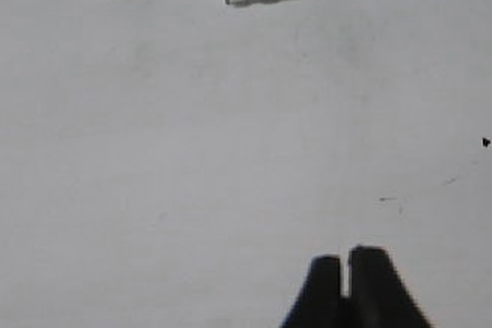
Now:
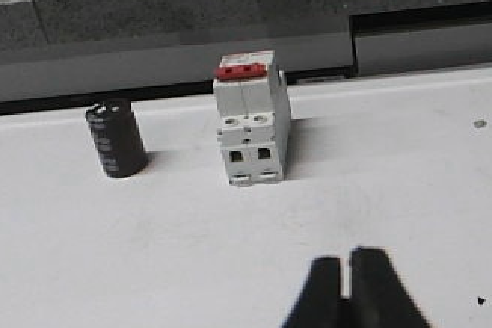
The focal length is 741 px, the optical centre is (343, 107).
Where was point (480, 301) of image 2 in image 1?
[485, 143]
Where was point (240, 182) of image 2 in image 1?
[237, 2]
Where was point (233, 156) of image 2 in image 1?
out of view
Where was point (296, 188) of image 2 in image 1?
[296, 9]
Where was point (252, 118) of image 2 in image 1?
out of view
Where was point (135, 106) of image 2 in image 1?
out of view
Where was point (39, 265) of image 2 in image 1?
[42, 96]
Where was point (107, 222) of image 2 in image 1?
[104, 47]
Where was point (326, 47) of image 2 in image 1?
out of view
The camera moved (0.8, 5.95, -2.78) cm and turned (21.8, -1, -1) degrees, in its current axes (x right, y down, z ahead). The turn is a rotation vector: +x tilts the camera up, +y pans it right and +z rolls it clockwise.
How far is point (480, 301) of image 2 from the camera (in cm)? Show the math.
Same point in image 1: (485, 143)
Lens distortion: small
With the camera's turn undone = (485, 143) rotated by (-21.8, 1, 1) degrees = (510, 450)
Shift in y = 450 − 301 = 149 px
Pixels from centre = 450 − 107 = 343 px
Depth = (focal length × move down − pixels from centre × move ahead) / shift = (741 × 5.95 − 343 × (-2.78)) / 149 = (4408.95 − (-953.54)) / 149 = 5362.49 / 149 = 36.0 cm
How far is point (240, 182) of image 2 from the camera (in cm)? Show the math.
Same point in image 1: (237, 2)
Lens distortion: small
With the camera's turn undone = (237, 2) rotated by (-21.8, 1, 1) degrees = (248, 286)
Shift in y = 286 − 182 = 104 px
Pixels from centre = 286 − 107 = 179 px
Depth = (focal length × move down − pixels from centre × move ahead) / shift = (741 × 5.95 − 179 × (-2.78)) / 104 = (4408.95 − (-497.62)) / 104 = 4906.57 / 104 = 47.2 cm
